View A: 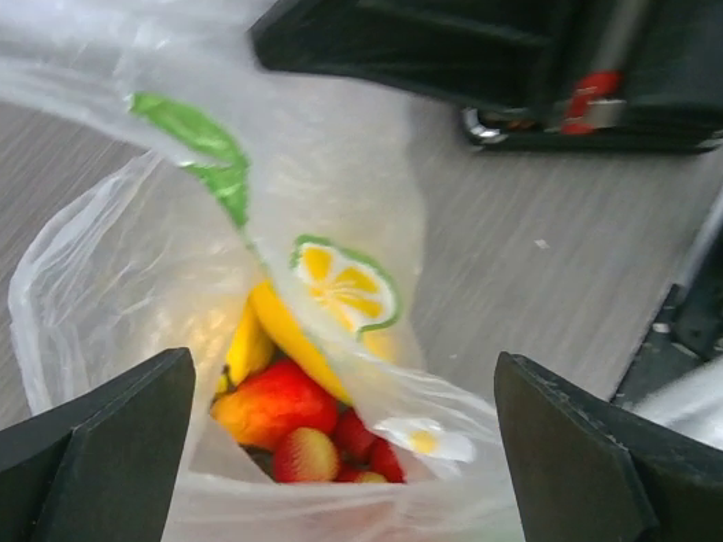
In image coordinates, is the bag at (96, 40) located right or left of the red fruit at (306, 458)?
Left
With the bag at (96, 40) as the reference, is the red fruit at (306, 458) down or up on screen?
Down
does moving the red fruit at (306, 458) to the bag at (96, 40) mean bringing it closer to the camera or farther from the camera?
Closer
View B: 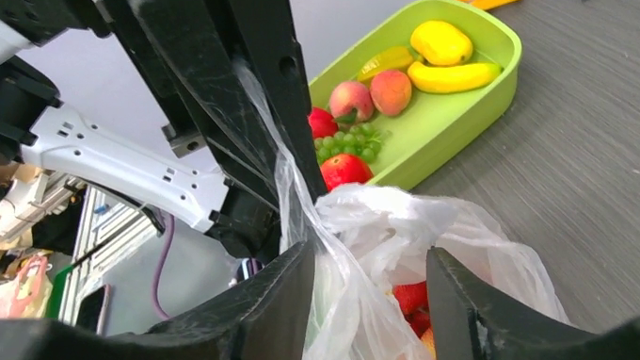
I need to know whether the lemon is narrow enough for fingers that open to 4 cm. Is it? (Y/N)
N
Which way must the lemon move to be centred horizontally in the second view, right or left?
Left
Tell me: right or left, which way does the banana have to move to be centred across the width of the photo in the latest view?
Left
